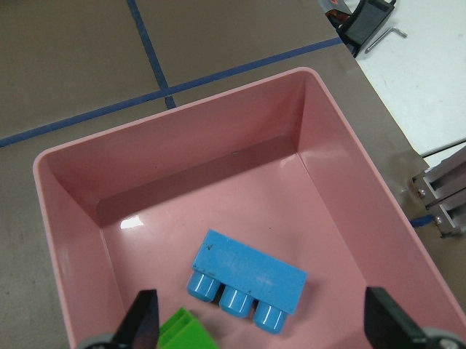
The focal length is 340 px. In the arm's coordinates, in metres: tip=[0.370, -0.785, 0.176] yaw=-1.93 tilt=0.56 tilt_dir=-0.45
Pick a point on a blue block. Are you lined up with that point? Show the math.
Blue block: at (251, 275)
Where the gripper would land: (241, 313)
Offset right in the image ≈ 0.009 m
Offset up in the image ≈ 0.030 m
Image right, in the arm's axes = (cos(yaw), sin(yaw)) = (cos(-1.93), sin(-1.93)) = (-0.352, -0.936)
Image up, in the arm's axes = (-sin(yaw), cos(yaw)) = (0.936, -0.352)
Move = offset right × image right + offset up × image up = 0.009 × (-0.352, -0.936) + 0.030 × (0.936, -0.352) = (0.025, -0.019) m
New position = tip + move = (0.370, -0.785) + (0.025, -0.019) = (0.395, -0.804) m
Length of the move = √(0.025² + (-0.019)²) = 0.031 m
Lined up (within 0.02 m)? 0.031 ≥ 0.02, so no
